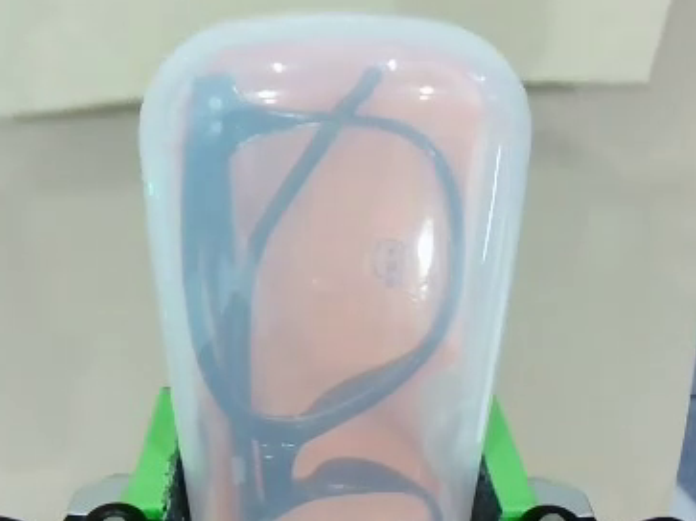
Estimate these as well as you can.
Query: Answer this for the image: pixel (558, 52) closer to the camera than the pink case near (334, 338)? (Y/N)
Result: N
